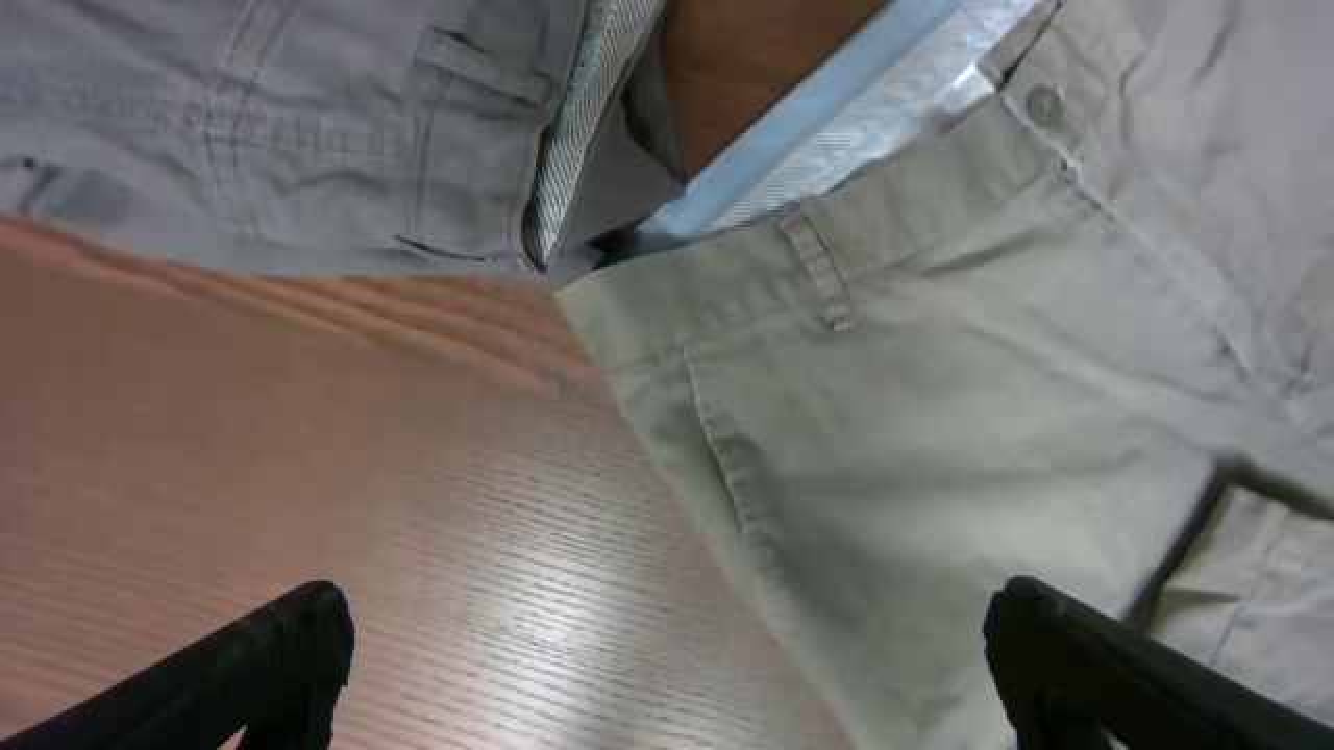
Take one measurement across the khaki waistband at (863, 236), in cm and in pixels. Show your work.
Physical size ≈ 20.9 cm
Edges: (593, 355), (1052, 153)
Size in the image = √((1052 − 593)² + (355 − 153)²) = 501 px
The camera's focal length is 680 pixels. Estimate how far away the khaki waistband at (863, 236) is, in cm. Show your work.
Distance from the camera = focal length × physical size ÷ size in the image = 680 × 20.9 ÷ 501 = 28.4 cm
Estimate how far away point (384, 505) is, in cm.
28.6
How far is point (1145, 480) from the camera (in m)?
0.288
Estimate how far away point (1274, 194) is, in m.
0.281
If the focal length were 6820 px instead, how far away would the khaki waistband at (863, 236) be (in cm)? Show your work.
Distance from the camera = focal length × physical size ÷ size in the image = 6820 × 20.9 ÷ 501 = 284.5 cm
